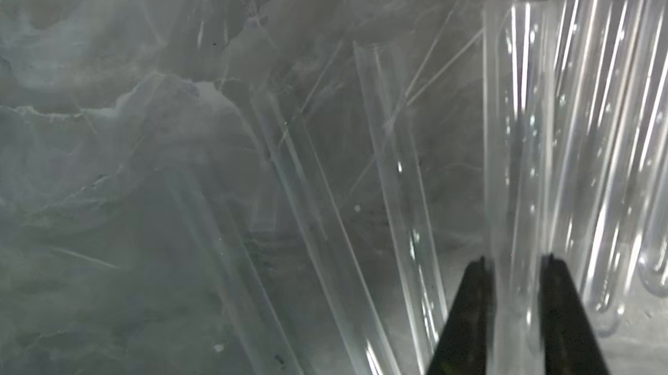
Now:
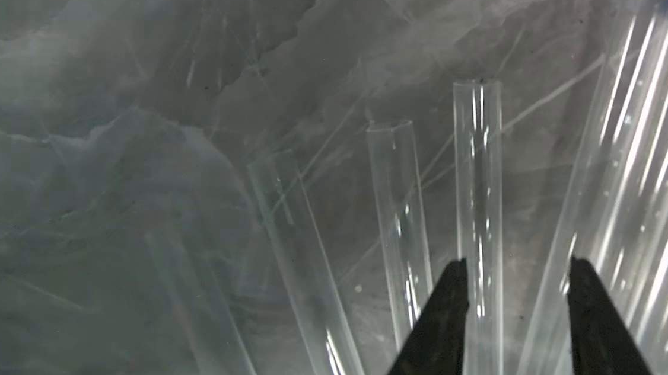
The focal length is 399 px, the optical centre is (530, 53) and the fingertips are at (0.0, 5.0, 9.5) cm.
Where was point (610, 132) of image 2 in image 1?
[565, 28]
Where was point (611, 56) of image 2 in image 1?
out of view
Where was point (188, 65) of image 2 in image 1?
[198, 26]
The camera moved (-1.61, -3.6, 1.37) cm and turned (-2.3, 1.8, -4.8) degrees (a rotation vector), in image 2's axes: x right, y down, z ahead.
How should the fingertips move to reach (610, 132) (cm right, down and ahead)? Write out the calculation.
Match in image 1: (565, 28)
Lens distortion: small
Corrected for the turn = (565, 28) rotated by (2.3, -1.8, 4.8) degrees = (555, 14)
Parallax in y = 14 - 132 = -118 px
Pixels from centre = 14 - 53 = -39 px
Depth = (focal length * move down - pixels from centre * move ahead) / parallax = (399 * (-3.6) - (-39) * 1.37) / (-118) = (-1436.4 - (-53.43)) / (-118) = -1382.97 / (-118) = 11.7 cm
Right of the camera ≈ 2.3 cm
Down from the camera ≈ 2.2 cm
Offset = (right, down, depth) - fingertips = (2.3, 2.2, 11.7) - (0.0, 5.0, 9.5) = (2.3, -2.8, 2.2) cm
Between the fingers? no
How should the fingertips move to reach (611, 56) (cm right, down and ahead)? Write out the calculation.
Match in image 1: out of view, so can't triangulate
Depth by eye ≈ 12.2 cm
Right of the camera = (x - centre x) * depth / focal length = (611 - 530) * 12.2 / 399 = 2.5 cm
Down from the camera = (y - centre y) * depth / focal length = (56 - 53) * 12.2 / 399 = 0.1 cm
Offset = (right, down, depth) - fingertips = (2.5, 0.1, 12.2) - (0.0, 5.0, 9.5) = (2.5, -4.9, 2.7) cm
Between the fingers? no
